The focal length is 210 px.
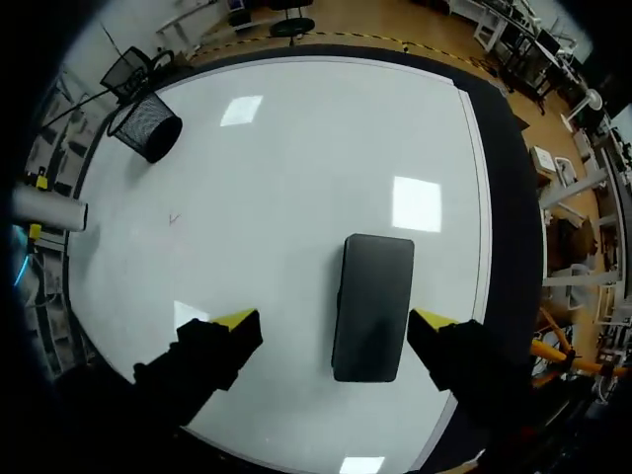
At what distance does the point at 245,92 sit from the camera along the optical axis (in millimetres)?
216

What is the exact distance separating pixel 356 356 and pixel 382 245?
0.080m

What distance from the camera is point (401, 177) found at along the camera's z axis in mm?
186

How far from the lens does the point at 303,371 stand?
0.531 feet

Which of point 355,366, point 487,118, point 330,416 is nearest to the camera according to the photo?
point 355,366

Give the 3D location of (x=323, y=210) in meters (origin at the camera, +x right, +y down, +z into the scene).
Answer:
(-0.006, -0.024, 0.184)

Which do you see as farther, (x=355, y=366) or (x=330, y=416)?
(x=330, y=416)

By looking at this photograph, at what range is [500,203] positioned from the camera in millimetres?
179

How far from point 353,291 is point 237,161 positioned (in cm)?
17.6

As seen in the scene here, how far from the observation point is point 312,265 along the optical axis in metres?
0.177

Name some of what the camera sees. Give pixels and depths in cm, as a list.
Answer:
- eraser (371, 306): 13.1 cm

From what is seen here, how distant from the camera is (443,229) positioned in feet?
0.579

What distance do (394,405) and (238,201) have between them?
0.259 meters

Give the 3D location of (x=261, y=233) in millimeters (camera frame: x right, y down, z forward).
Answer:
(-63, -4, 183)

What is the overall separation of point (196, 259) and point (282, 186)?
0.118m

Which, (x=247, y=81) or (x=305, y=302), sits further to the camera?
(x=247, y=81)

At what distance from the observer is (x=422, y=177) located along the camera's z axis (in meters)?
0.185

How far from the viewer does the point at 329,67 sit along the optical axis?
21.7 cm
